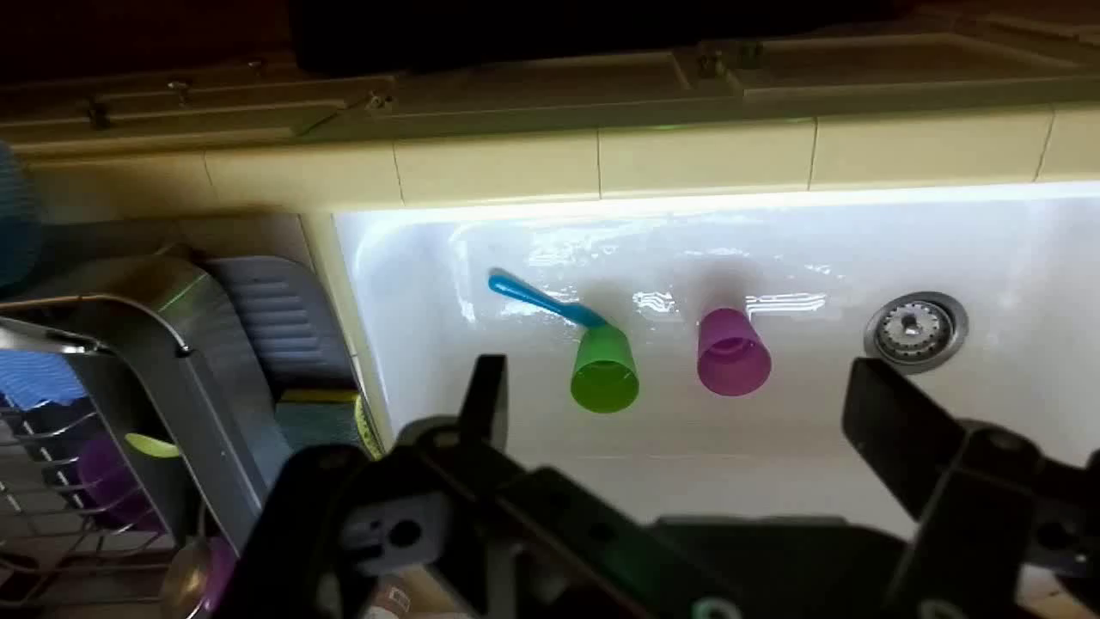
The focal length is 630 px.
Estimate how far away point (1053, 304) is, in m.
0.664
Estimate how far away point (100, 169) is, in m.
0.514
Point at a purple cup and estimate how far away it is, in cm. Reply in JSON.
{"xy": [735, 359], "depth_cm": 65.1}
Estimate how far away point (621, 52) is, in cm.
63.1
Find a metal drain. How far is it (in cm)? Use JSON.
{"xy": [914, 336], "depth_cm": 71.6}
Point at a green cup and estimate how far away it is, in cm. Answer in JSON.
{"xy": [605, 375], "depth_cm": 74.0}
